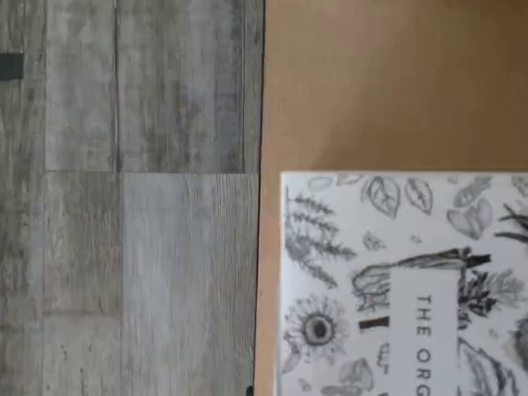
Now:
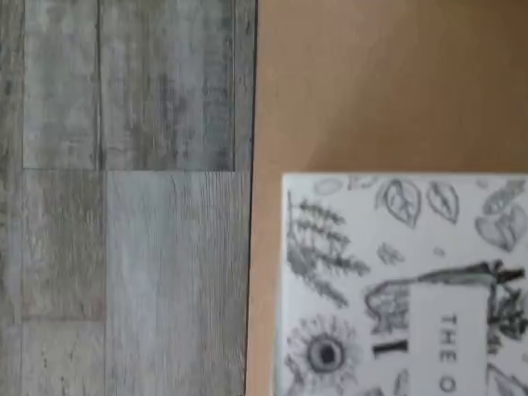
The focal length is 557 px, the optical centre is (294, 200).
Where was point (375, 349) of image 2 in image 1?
[361, 324]
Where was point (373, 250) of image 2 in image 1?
[359, 238]
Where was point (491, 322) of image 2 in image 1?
[461, 301]
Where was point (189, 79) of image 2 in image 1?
[201, 85]
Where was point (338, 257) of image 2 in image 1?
[328, 244]
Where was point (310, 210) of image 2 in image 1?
[304, 203]
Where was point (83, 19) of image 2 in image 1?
[101, 30]
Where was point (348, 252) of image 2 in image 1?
[337, 240]
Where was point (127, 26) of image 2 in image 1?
[143, 36]
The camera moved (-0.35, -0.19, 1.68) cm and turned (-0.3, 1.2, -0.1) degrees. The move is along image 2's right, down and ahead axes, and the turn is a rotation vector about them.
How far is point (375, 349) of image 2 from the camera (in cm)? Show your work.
In image 1: (361, 324)
Lens distortion: small
Without the rotation = (361, 324) rotated by (0.3, -1.2, 0.1) degrees = (349, 321)
Parallax in y = 321 - 349 = -28 px
Pixels from centre = 321 - 200 = 121 px
Depth = (focal length · move down - pixels from centre · move ahead) / parallax = (557 · (-0.19) - 121 · 1.68) / (-28) = (-105.83 - 203.28) / (-28) = -309.11 / (-28) = 11.0 cm
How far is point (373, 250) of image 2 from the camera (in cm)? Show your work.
In image 1: (359, 238)
Lens distortion: small
Without the rotation = (359, 238) rotated by (0.3, -1.2, 0.1) degrees = (347, 235)
Parallax in x = 347 - 373 = -26 px
Pixels from centre = 347 - 294 = 53 px
Depth = (focal length · move right - pixels from centre · move ahead) / parallax = (557 · (-0.35) - 53 · 1.68) / (-26) = (-194.95 - 89.04) / (-26) = -283.99 / (-26) = 10.9 cm
